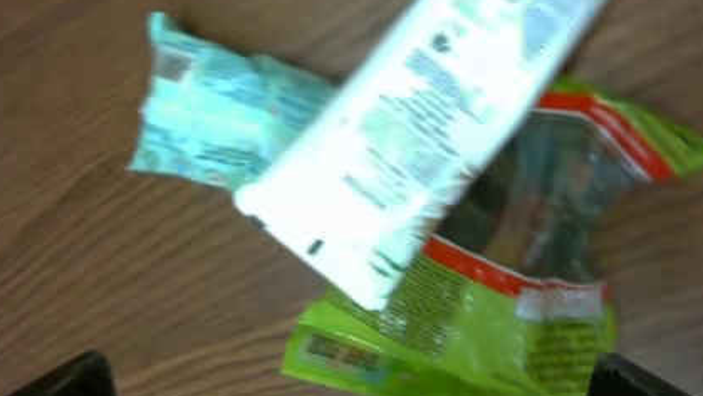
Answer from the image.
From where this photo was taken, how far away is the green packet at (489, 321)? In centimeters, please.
21.3 cm
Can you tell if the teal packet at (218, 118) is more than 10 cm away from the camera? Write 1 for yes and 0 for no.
1
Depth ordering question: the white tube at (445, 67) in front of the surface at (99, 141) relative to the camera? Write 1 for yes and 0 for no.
1
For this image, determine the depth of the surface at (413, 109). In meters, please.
0.207 m
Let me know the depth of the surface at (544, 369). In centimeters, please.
21.6 cm
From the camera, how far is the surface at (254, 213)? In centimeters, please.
22.6 cm
